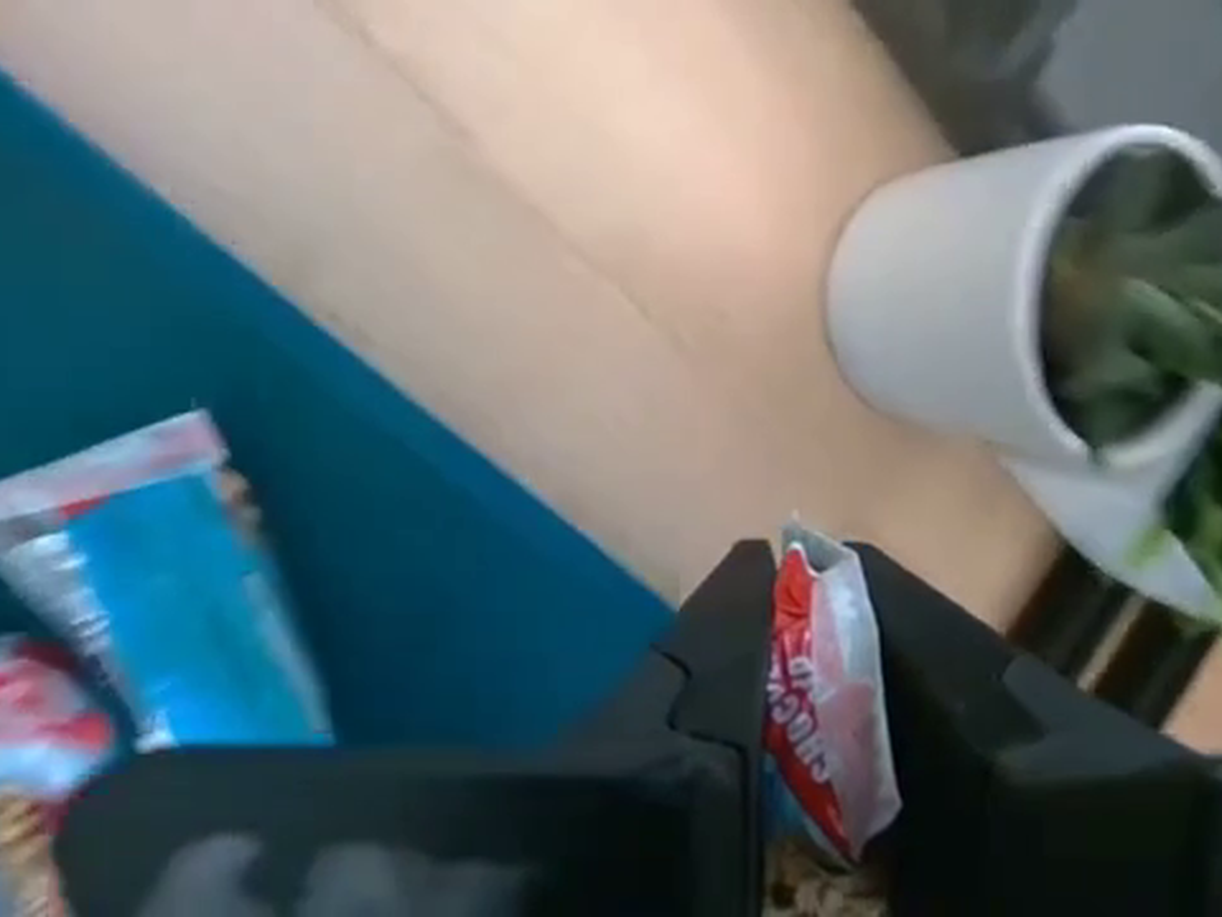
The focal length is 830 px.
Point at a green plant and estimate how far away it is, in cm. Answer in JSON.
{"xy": [1164, 319], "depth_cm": 18.1}
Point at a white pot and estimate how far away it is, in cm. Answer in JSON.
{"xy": [938, 268], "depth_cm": 19.6}
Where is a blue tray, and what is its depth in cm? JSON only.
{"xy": [90, 322], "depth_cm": 15.9}
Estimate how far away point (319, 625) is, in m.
0.19
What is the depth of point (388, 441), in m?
0.19
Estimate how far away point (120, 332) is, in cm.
16.1
